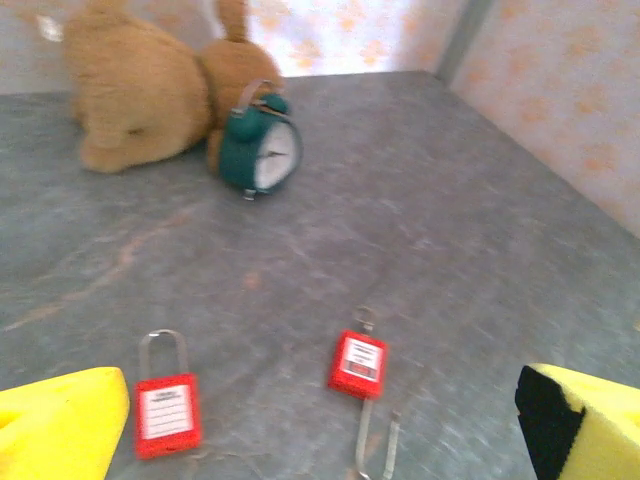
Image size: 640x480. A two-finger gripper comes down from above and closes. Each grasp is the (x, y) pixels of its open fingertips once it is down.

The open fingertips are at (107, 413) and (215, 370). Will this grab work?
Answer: Yes

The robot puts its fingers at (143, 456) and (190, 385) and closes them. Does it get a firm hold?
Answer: No

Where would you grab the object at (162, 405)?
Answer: [[120, 427], [213, 408]]

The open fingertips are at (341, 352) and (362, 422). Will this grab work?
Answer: No

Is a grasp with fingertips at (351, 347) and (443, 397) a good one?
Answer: No

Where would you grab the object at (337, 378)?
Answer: [[320, 356], [389, 380]]

